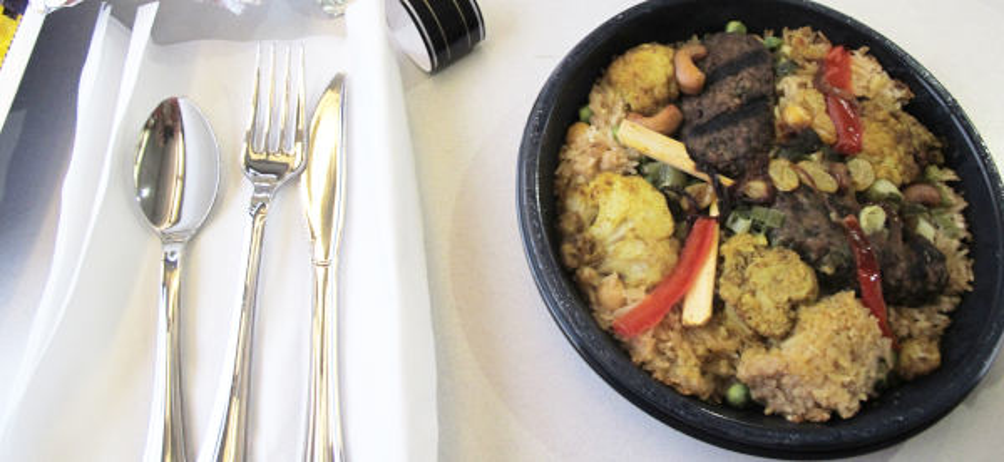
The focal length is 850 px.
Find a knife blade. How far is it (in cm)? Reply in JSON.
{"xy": [327, 171], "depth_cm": 37.4}
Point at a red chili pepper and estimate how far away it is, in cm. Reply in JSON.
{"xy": [869, 275], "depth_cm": 34.8}
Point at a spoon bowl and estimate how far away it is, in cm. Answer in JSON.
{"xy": [176, 169], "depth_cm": 36.7}
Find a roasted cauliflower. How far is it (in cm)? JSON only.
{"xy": [621, 230], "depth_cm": 35.8}
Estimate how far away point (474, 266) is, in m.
0.397
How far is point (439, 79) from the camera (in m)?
0.449
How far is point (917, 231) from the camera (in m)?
0.367
